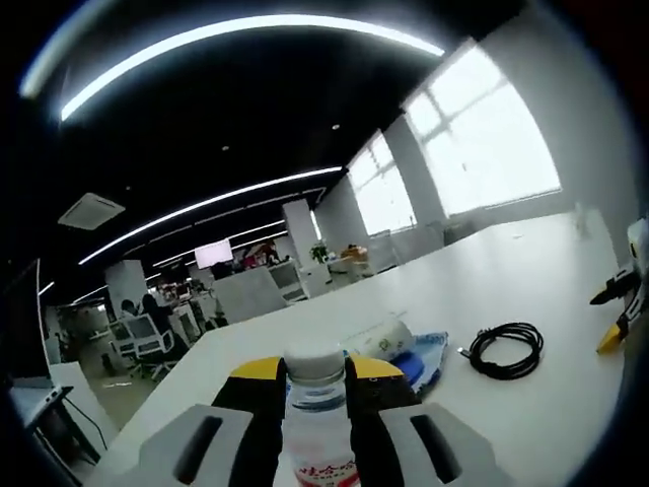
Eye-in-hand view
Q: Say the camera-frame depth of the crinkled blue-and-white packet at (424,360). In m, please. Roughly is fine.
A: approx. 0.28 m
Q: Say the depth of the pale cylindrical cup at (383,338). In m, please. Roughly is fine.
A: approx. 0.32 m
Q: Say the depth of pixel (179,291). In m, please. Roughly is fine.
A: approx. 3.35 m
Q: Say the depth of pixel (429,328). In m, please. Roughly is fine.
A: approx. 0.40 m
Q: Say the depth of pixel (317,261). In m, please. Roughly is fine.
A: approx. 3.87 m
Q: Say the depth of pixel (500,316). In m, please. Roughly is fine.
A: approx. 0.30 m
